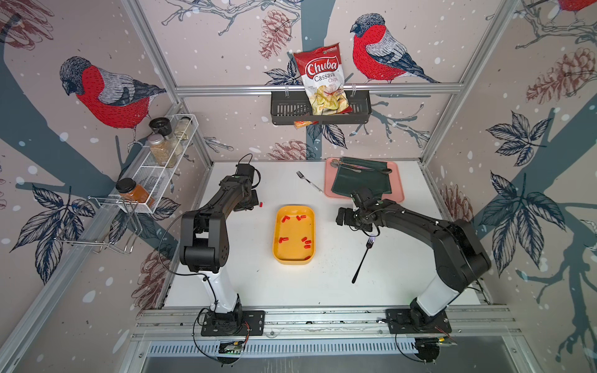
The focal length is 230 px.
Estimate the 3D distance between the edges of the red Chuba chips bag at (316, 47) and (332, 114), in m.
0.25
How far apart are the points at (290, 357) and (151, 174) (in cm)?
73.9
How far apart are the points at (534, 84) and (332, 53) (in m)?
0.63
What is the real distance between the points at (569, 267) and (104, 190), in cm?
129.3
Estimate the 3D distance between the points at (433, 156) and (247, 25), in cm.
106.1
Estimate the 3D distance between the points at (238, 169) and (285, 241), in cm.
35.7
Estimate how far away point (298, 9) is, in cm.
76.8
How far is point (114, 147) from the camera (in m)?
0.69
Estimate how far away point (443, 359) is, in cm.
69.6
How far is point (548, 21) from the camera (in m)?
0.63
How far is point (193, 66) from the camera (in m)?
0.90
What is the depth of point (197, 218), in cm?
53.1
